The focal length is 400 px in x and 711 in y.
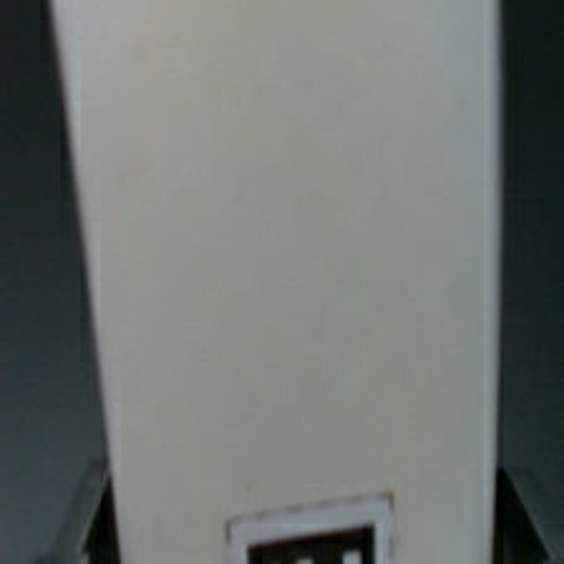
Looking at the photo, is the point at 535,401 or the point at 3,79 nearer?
the point at 3,79

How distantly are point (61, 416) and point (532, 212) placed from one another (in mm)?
290

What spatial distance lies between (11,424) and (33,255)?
61 mm

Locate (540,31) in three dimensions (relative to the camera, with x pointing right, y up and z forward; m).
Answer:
(0.144, 0.079, 0.226)

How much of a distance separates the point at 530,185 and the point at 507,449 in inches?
3.74

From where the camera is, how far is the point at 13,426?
23.7 centimetres

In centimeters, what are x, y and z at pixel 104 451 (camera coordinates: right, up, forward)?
(-11.0, -5.9, 24.2)

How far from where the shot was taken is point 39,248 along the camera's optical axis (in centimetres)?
22.6

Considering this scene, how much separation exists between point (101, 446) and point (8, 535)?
6.8cm

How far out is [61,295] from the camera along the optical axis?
23.0cm

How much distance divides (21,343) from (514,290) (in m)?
0.29

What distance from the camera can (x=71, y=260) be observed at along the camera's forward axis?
0.748ft

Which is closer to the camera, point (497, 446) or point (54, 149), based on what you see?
point (54, 149)

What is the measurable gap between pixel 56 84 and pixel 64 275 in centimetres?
6.0

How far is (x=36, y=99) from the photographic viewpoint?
0.22 meters

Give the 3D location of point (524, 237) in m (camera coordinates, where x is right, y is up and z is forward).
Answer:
(0.144, 0.013, 0.241)

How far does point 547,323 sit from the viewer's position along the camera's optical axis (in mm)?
248

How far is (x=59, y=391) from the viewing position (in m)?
0.24

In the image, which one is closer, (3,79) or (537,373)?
(3,79)

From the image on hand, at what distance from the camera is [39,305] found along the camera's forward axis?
0.23m

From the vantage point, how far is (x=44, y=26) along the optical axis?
21.3cm
